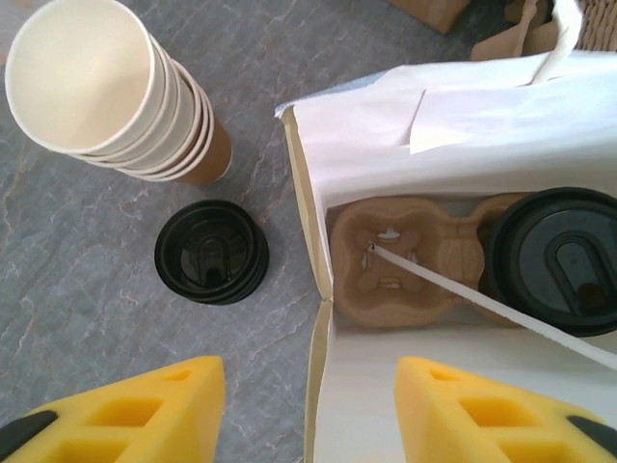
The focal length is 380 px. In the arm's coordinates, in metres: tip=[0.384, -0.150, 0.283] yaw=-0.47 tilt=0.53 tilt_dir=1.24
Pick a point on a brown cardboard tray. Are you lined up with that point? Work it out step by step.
Brown cardboard tray: at (386, 307)
Where the gripper would land: (312, 361)
Error right in the picture ~ 0.042 m
Error up in the picture ~ -0.012 m (as if seen from straight overhead; perspective puts the point's pixel above the landing spot)
Picture right, in the arm's axes = (cos(yaw), sin(yaw)) = (cos(-0.47), sin(-0.47)) = (0.892, -0.453)
Picture up, in the arm's axes = (-sin(yaw), cos(yaw)) = (0.453, 0.892)
Move = error right * picture right + error up * picture up = 0.042 * (0.892, -0.453) + (-0.012) * (0.453, 0.892) = (0.032, -0.030) m
Target = tip + move = (0.384, -0.150) + (0.032, -0.030) = (0.416, -0.180) m
Distance to move = sqrt(0.032**2 + (-0.030)**2) = 0.044 m
Lined up (within 0.02 m)? 0.044 >= 0.02, so no
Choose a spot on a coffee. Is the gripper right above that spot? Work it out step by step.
Coffee: at (564, 262)
Where the gripper would land: (312, 361)
Error right in the picture ~ 0.136 m
Error up in the picture ~ 0.024 m
Picture right, in the arm's axes = (cos(yaw), sin(yaw)) = (cos(-0.47), sin(-0.47)) = (0.892, -0.453)
Picture up, in the arm's axes = (-sin(yaw), cos(yaw)) = (0.453, 0.892)
Move = error right * picture right + error up * picture up = 0.136 * (0.892, -0.453) + 0.024 * (0.453, 0.892) = (0.132, -0.040) m
Target = tip + move = (0.384, -0.150) + (0.132, -0.040) = (0.516, -0.190) m
Distance to move = sqrt(0.132**2 + (-0.040)**2) = 0.138 m
Lined up (within 0.02 m)? 0.138 >= 0.02, so no
